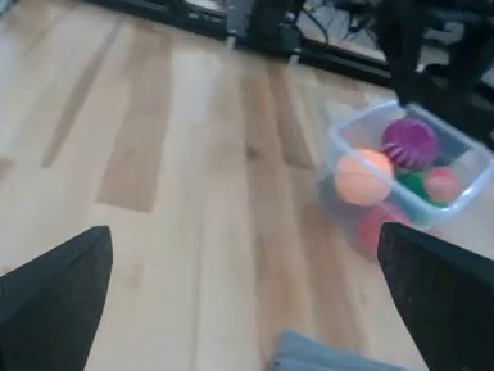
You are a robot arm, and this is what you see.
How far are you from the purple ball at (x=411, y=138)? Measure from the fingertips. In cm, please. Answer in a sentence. The Euclidean distance from the gripper fingertips to the purple ball at (x=411, y=138) is 37.2 cm.
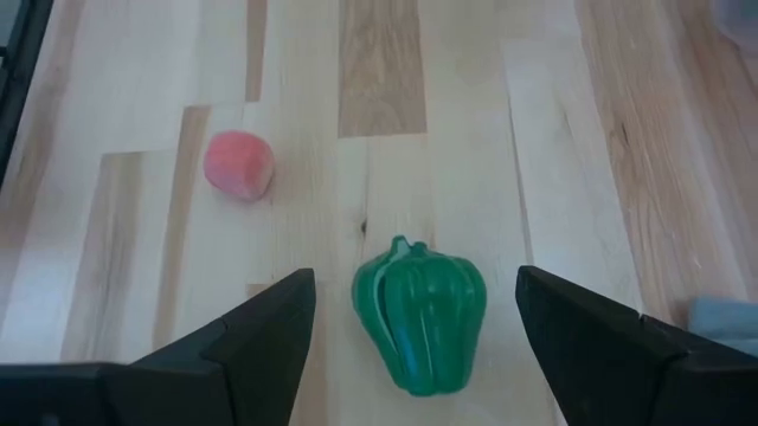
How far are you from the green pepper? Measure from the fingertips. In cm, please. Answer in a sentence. The Euclidean distance from the gripper fingertips to the green pepper is 2.9 cm.
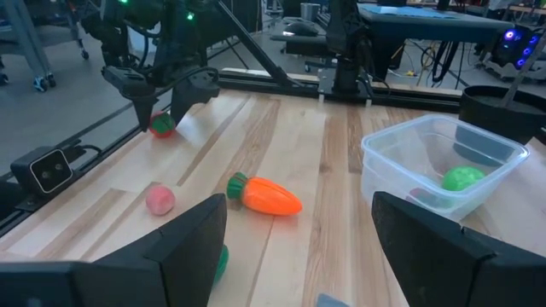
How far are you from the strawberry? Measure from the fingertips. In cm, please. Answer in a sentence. The Euclidean distance from the gripper fingertips to the strawberry is 41.0 cm.
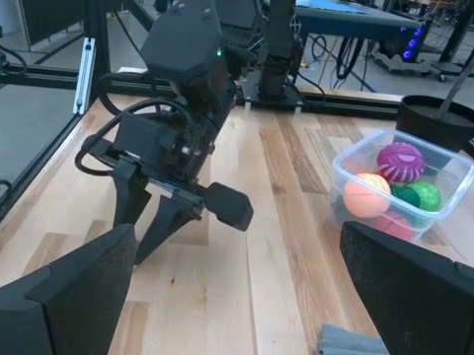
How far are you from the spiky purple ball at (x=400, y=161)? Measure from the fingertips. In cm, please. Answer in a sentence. The Euclidean distance from the gripper fingertips to the spiky purple ball at (x=400, y=161) is 38.3 cm.
